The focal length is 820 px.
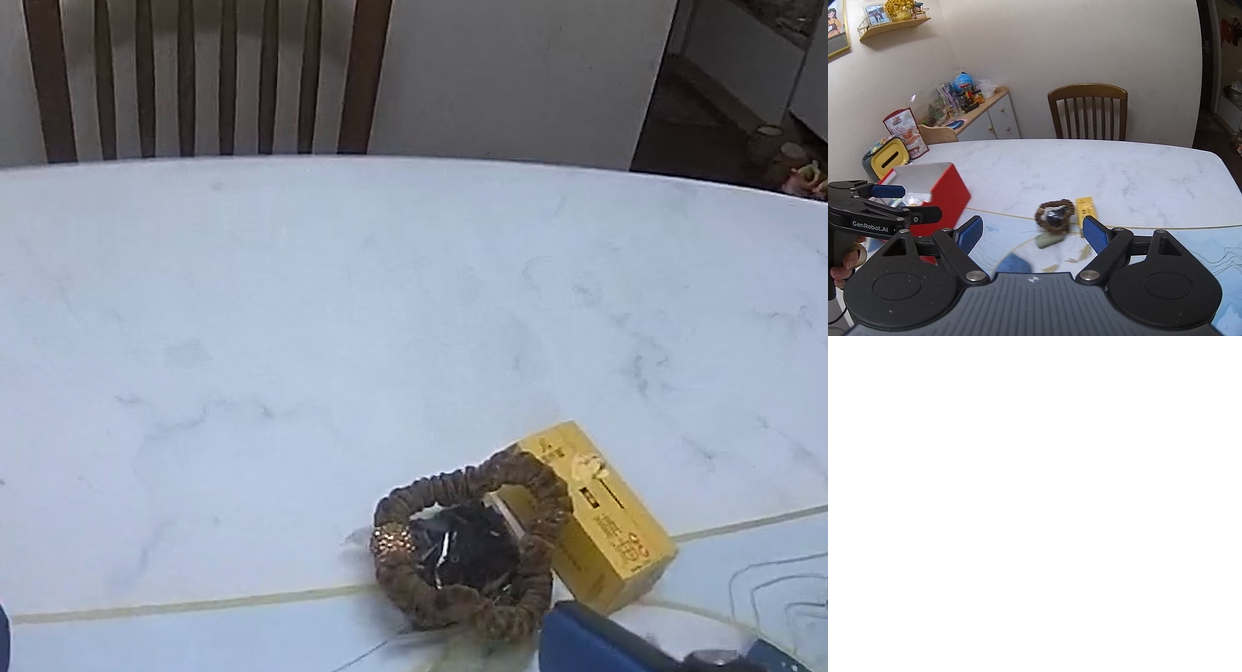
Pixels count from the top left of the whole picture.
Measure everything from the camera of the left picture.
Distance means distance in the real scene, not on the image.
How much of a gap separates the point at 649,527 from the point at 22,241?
339mm

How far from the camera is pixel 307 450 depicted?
328 millimetres

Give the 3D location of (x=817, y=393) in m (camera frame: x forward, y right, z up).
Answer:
(0.422, 0.229, -0.027)

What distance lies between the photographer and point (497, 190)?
0.51 metres

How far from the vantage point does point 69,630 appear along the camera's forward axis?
0.25 m

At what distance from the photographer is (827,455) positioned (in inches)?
15.18

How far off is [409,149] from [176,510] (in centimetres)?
104.9

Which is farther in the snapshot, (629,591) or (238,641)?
(629,591)

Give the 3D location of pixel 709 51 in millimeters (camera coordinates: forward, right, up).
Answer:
(2764, 1107, 1048)

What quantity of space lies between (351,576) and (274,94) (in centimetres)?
85.8

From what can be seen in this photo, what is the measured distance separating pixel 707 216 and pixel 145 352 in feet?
1.28

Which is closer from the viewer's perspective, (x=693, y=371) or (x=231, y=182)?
(x=693, y=371)

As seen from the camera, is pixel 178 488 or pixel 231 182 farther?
pixel 231 182

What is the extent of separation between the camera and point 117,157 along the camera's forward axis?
101.5 cm

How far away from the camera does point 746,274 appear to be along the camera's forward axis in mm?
499

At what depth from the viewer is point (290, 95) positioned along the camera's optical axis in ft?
3.47

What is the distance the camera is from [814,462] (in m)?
0.38
